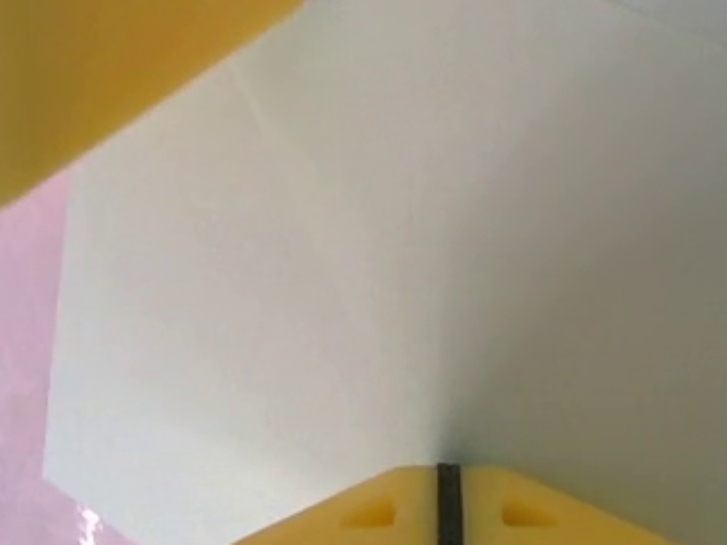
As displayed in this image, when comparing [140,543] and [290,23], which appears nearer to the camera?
[290,23]

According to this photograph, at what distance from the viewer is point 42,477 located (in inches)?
5.37

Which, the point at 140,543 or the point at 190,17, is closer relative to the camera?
the point at 190,17

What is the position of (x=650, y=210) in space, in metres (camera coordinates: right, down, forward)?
(0.024, -0.005, 0.074)

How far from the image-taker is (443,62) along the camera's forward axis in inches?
3.13

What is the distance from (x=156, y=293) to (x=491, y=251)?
4.5 cm

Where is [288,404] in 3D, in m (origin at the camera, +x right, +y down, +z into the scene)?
(-0.008, 0.015, 0.105)

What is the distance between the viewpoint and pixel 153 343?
4.46 inches

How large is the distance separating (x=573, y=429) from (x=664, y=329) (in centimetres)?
1.4

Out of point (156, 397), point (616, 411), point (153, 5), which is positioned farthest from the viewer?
point (156, 397)

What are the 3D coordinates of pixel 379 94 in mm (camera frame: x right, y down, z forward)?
(2, -17, 84)

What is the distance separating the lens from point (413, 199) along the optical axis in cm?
8.6

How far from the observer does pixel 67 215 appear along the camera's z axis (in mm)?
114

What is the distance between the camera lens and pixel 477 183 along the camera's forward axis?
82 mm

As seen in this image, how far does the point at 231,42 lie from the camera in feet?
0.23

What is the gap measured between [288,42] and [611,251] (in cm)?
3.7

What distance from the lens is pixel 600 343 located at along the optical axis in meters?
0.08

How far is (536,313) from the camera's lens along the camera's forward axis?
84 mm

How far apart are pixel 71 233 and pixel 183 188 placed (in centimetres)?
2.1

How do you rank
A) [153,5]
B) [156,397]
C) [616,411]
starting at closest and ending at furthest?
[153,5] < [616,411] < [156,397]

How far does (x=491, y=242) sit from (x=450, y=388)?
1.7 centimetres

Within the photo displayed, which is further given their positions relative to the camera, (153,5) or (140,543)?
(140,543)
